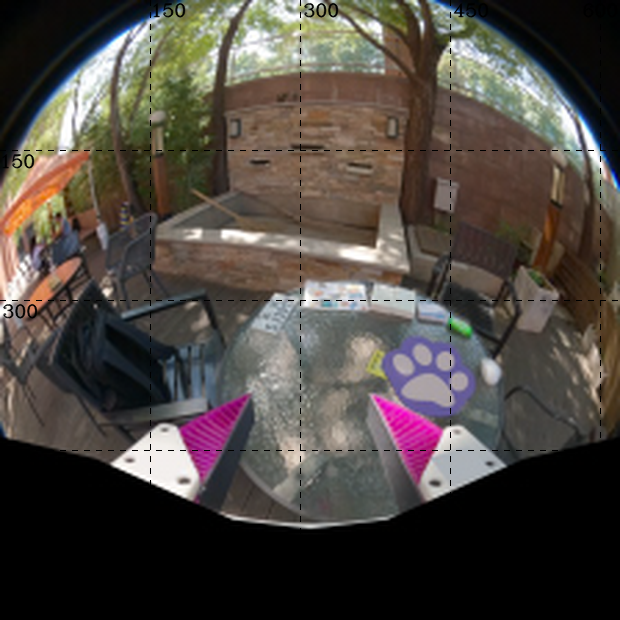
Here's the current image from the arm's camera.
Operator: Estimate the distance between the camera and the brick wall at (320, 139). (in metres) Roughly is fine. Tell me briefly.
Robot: About 2.6 m.
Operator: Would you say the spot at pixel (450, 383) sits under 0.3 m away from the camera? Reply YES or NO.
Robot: NO
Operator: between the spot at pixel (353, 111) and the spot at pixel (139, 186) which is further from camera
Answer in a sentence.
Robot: The more distant is the spot at pixel (139, 186).
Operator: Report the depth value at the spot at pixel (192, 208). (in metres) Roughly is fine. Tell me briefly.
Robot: Around 2.7 m.
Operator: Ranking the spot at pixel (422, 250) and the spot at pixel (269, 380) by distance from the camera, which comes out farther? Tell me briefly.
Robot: Probably the spot at pixel (422, 250).
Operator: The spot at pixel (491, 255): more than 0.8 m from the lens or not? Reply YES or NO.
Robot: YES
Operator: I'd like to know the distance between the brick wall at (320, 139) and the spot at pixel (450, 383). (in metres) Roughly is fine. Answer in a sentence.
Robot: They're about 3.2 m apart.
